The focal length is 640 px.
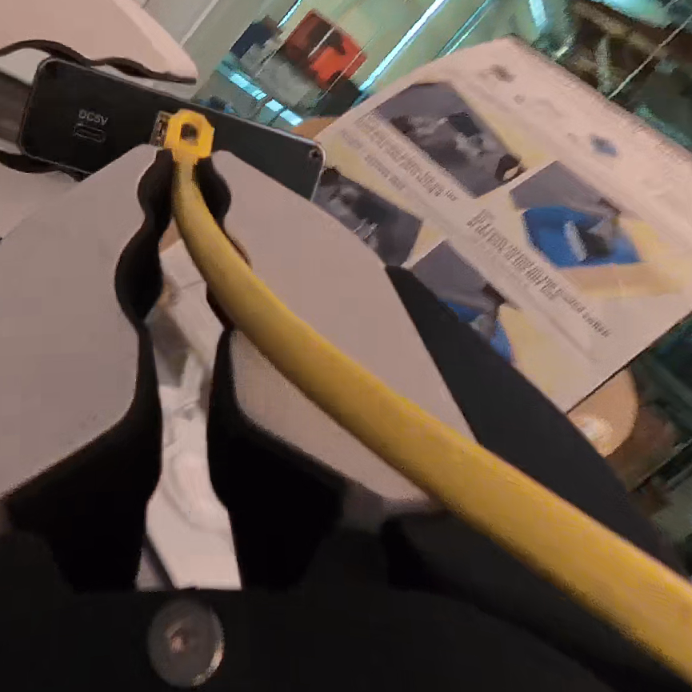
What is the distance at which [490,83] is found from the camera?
587mm

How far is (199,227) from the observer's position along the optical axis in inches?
4.03

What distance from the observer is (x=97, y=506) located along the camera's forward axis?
0.072 meters

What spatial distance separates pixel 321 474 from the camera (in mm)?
73

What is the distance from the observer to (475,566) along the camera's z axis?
0.229 feet

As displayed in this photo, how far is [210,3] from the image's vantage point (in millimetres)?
3080
